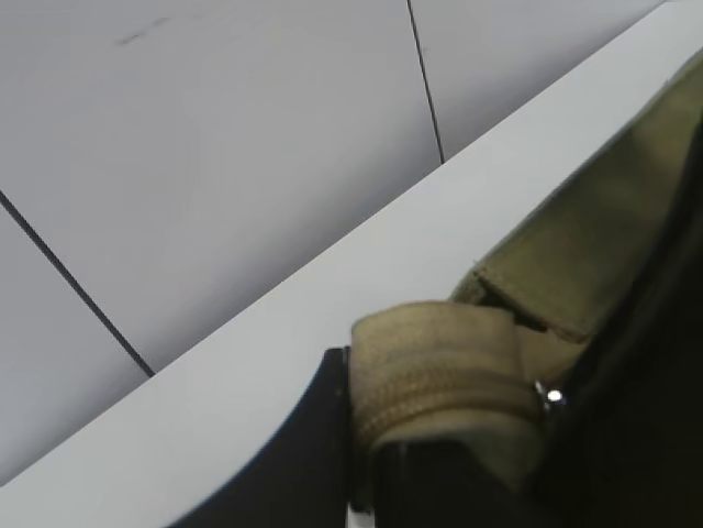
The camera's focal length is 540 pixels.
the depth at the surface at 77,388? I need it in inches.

17.0 inches

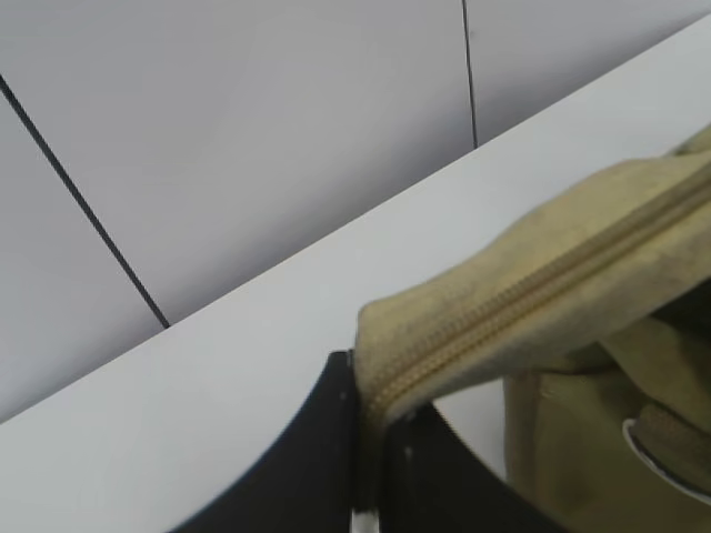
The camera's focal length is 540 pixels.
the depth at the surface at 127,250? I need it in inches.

16.8 inches

